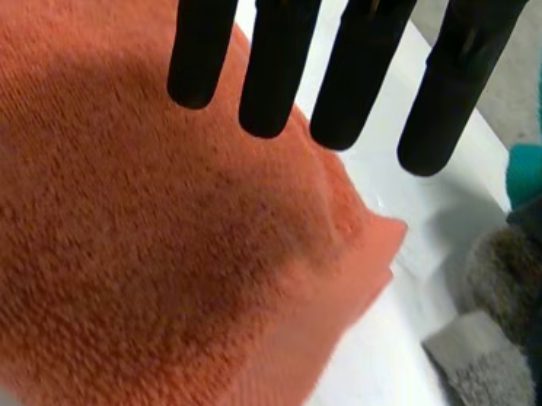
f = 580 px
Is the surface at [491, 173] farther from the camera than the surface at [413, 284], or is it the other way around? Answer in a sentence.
Between the surface at [413, 284] and the surface at [491, 173], the one that lies farther from the camera is the surface at [491, 173].

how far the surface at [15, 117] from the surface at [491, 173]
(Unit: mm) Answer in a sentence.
From the surface at [15, 117] to the surface at [491, 173] it is 434 mm.

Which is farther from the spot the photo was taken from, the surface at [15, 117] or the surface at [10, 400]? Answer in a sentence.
Ranking the surface at [15, 117] and the surface at [10, 400] by depth, the farther comes out as the surface at [15, 117].

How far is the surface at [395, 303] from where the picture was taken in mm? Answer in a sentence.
The z-distance from the camera to the surface at [395, 303] is 267 mm.

